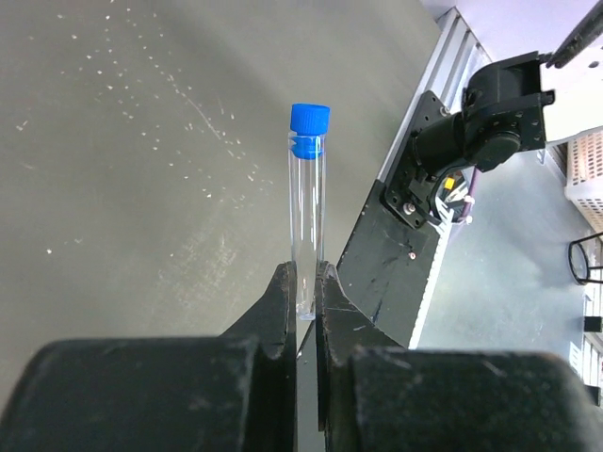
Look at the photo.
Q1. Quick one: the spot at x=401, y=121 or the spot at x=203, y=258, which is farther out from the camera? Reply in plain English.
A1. Comparing how far the spot at x=203, y=258 and the spot at x=401, y=121 are from the camera, the farther is the spot at x=401, y=121.

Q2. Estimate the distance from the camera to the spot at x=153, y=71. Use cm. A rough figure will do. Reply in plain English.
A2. The distance from the camera to the spot at x=153, y=71 comes out to 28 cm.

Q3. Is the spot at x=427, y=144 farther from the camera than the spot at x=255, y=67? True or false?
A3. True

